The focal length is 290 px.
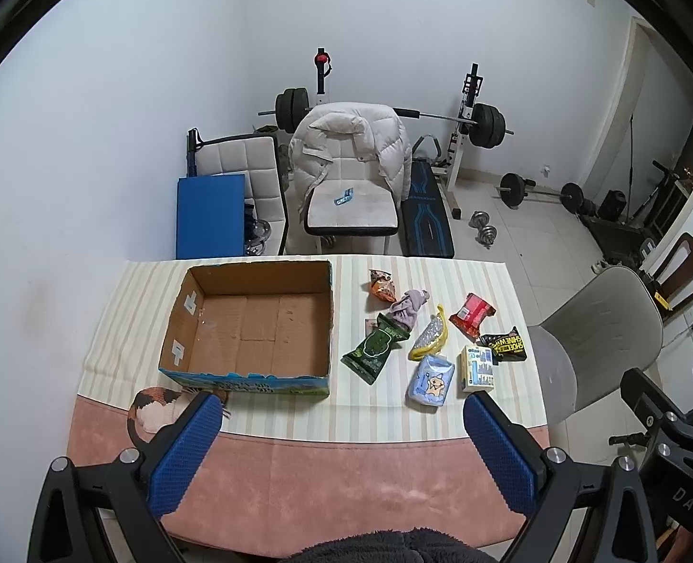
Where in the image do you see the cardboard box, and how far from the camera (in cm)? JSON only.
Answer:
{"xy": [249, 316], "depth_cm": 65.2}

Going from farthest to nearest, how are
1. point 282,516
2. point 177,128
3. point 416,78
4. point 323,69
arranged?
point 416,78
point 323,69
point 177,128
point 282,516

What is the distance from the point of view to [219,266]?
2.008 ft

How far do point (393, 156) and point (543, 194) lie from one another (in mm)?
2009

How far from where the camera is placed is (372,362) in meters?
0.571

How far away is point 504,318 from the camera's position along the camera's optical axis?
0.659 meters

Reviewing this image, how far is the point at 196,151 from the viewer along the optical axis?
3.507 feet

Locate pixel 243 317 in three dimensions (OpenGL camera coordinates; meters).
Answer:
(-0.241, -0.081, -0.650)

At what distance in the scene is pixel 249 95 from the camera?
63.72 inches

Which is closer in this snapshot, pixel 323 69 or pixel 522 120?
pixel 323 69

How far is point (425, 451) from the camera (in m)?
0.478

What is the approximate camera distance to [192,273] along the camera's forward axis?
620mm

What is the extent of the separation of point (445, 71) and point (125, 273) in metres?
2.237

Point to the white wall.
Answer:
(101,101)

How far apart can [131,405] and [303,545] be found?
492 millimetres

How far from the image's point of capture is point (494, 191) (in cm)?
227.8

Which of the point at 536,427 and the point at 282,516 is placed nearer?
the point at 282,516

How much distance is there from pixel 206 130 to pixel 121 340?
42.40 inches

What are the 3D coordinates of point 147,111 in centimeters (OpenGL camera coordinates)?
(-69.5, 62.4, -72.2)
